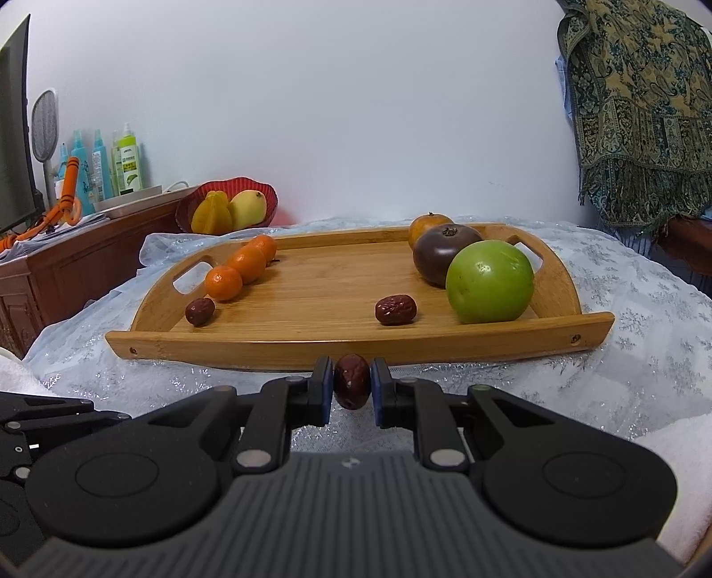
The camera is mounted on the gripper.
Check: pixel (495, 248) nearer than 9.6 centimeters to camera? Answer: No.
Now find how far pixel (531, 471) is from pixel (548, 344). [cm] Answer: Roughly 15.9 centimeters.
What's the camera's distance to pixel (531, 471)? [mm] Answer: Approximately 48 millimeters.
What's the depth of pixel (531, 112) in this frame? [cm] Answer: Roughly 60.0 centimeters.
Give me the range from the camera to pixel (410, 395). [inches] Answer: About 3.9 inches from the camera.
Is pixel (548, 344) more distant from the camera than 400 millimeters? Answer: No.
